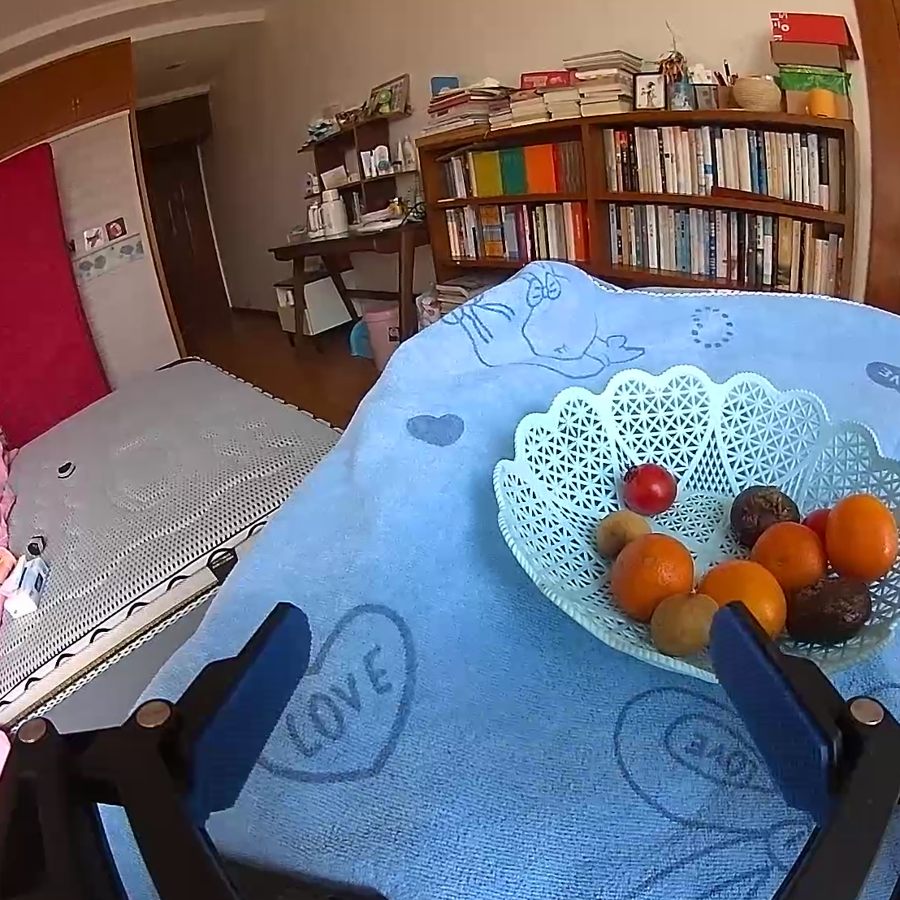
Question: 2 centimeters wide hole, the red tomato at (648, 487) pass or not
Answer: no

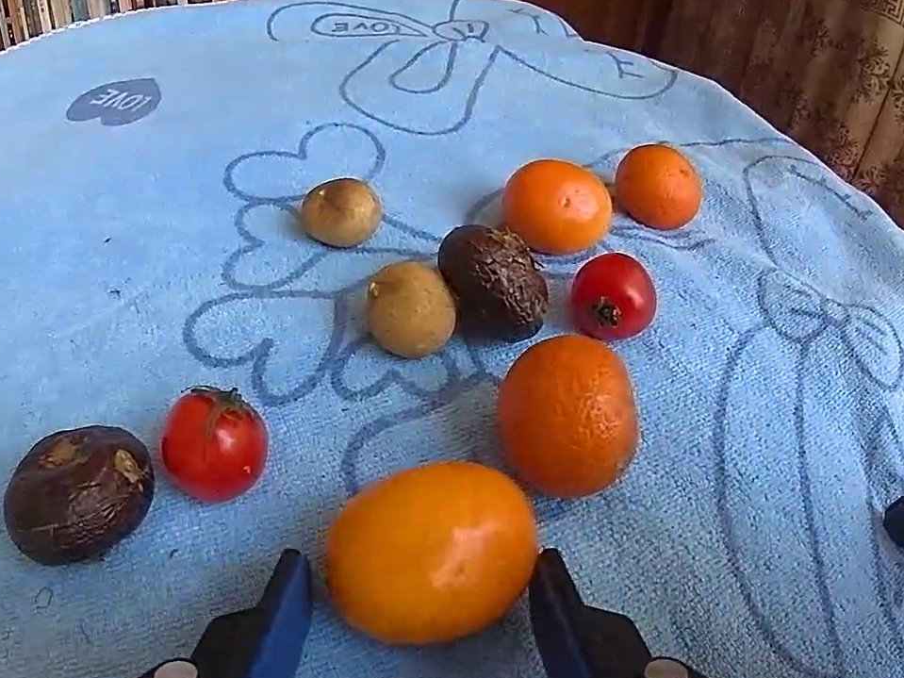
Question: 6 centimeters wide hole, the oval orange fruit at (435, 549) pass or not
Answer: yes

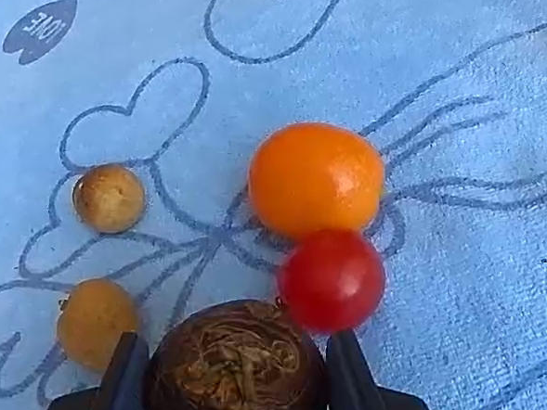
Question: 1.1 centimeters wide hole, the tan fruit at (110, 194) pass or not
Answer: no

